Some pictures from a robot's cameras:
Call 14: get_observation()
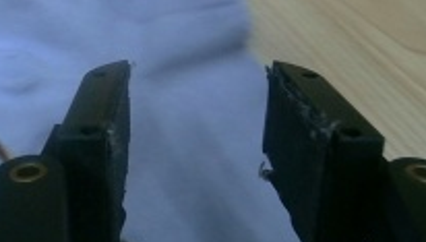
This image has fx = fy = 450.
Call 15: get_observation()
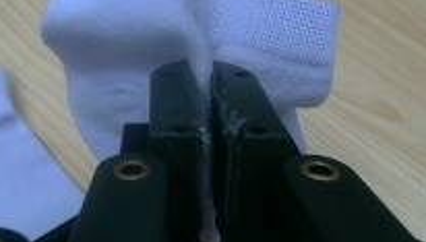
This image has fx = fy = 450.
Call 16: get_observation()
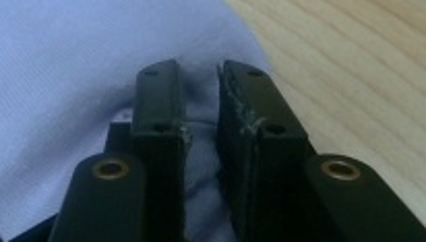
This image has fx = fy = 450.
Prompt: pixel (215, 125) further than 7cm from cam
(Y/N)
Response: Y

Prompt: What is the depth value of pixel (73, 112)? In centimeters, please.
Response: 9.4cm

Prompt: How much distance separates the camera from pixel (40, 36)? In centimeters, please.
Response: 10.1cm

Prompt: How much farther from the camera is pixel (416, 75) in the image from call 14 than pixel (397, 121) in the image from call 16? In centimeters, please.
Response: 4.9cm

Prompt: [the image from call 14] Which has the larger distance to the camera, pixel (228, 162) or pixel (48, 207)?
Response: pixel (228, 162)

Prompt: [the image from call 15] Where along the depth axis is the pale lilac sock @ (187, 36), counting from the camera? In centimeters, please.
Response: 9.1cm

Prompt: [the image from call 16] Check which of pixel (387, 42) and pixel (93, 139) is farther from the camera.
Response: pixel (387, 42)

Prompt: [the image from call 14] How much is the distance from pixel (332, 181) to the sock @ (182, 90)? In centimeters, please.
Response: 8.5cm

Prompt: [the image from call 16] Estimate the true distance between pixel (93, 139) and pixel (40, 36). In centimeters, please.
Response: 2.9cm

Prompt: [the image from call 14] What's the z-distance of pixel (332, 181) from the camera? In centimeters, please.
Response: 7.8cm

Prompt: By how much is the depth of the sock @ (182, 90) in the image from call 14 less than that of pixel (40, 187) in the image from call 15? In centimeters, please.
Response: 5.6cm

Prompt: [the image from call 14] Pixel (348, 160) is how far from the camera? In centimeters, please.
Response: 7.7cm

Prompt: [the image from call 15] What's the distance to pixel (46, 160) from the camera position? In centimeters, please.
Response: 21.6cm

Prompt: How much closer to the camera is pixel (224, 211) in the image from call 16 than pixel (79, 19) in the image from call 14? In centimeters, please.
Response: 6.1cm

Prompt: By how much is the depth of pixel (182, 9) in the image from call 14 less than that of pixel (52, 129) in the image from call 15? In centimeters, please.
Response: 6.5cm

